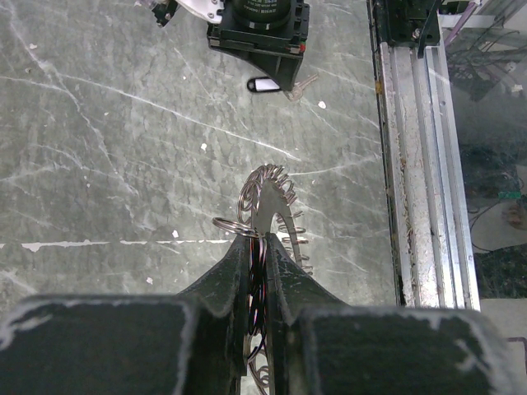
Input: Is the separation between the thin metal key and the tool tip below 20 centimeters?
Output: no
